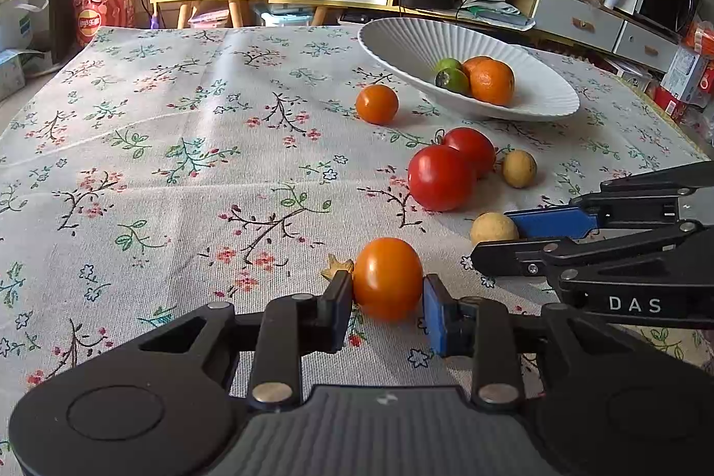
1. If a torch held at the camera lights two identical objects, which ends up lit more strongly, the red tomato at column 442, row 176 or the orange tomato at column 387, row 278?
the orange tomato
2. If a robot asked for the item further right, in the camera's view, chose wrongly, which did it take, the orange tomato at column 387, row 278 or the tan round fruit at column 519, row 164?
the orange tomato
3. From the camera's spot, on which side of the orange tomato at column 387, row 278 should I tell someone to look for the tan round fruit at column 519, row 164, left or right?
right
4. Would it be correct to say the orange tomato at column 387, row 278 sits farther from the lens than the tan round fruit at column 519, row 164?
no
